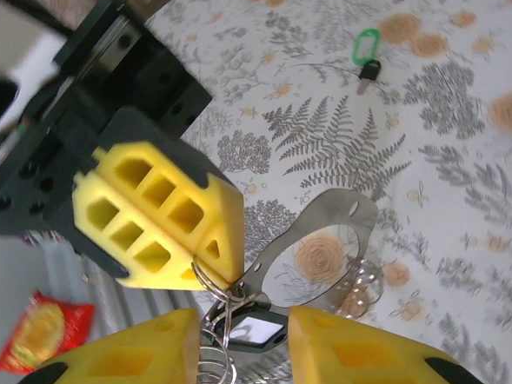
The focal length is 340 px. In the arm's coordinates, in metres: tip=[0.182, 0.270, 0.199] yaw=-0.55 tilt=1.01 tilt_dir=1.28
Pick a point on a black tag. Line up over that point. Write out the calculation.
Black tag: at (259, 327)
Spot straight below the gripper: (341, 359)
Offset right in the picture ≈ -0.009 m
Offset up in the picture ≈ 0.004 m
Picture right, in the arm's axes = (cos(yaw), sin(yaw)) = (cos(-0.55), sin(-0.55)) = (0.853, -0.523)
Picture up, in the arm's axes = (-sin(yaw), cos(yaw)) = (0.523, 0.853)
Move = offset right * picture right + offset up * picture up = -0.009 * (0.853, -0.523) + 0.004 * (0.523, 0.853) = (-0.006, 0.008) m
Goal = tip + move = (0.182, 0.270) + (-0.006, 0.008) = (0.176, 0.278) m
Distance to move = sqrt((-0.006)^2 + 0.008^2) = 0.010 m
Already lined up (within 0.02 m)? 0.010 < 0.02, so yes
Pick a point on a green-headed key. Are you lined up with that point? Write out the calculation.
Green-headed key: at (364, 49)
Spot straight below the gripper: (341, 359)
Offset right in the picture ≈ 0.072 m
Offset up in the picture ≈ 0.287 m
Picture right, in the arm's axes = (cos(yaw), sin(yaw)) = (cos(-0.55), sin(-0.55)) = (0.853, -0.523)
Picture up, in the arm's axes = (-sin(yaw), cos(yaw)) = (0.523, 0.853)
Move = offset right * picture right + offset up * picture up = 0.072 * (0.853, -0.523) + 0.287 * (0.523, 0.853) = (0.212, 0.207) m
Goal = tip + move = (0.182, 0.270) + (0.212, 0.207) = (0.394, 0.477) m
Distance to move = sqrt(0.212^2 + 0.207^2) = 0.296 m
Lined up (within 0.02 m)? 0.296 >= 0.02, so no
